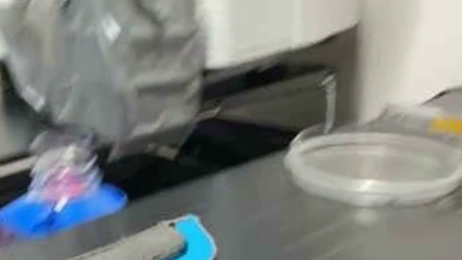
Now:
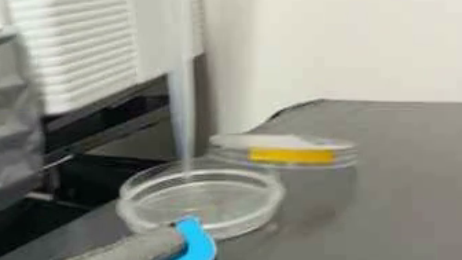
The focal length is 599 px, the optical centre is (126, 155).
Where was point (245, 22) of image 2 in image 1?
out of view
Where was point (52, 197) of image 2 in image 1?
[177, 155]
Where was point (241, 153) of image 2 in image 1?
[422, 123]
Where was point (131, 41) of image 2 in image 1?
[294, 3]
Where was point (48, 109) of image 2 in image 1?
[208, 62]
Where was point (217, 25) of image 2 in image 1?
out of view
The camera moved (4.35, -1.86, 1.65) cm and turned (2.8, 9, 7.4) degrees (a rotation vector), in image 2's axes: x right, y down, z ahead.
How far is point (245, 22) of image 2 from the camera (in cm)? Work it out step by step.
Match in image 1: out of view, so can't triangulate
Estimated depth ~ 73.6 cm
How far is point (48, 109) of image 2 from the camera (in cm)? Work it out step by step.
Match in image 1: (208, 62)
Lens distortion: small
Without the rotation = (208, 62) rotated by (-2.8, -9, -7.4) degrees = (103, 89)
Shift in x = 103 - 48 = 55 px
Pixels from centre = 103 - 126 = -23 px
Depth = (focal length * move right - pixels from centre * move ahead) / shift = (599 * 4.35 - (-23) * 1.65) / 55 = (2605.65 - (-37.95)) / 55 = 2643.6 / 55 = 48.1 cm
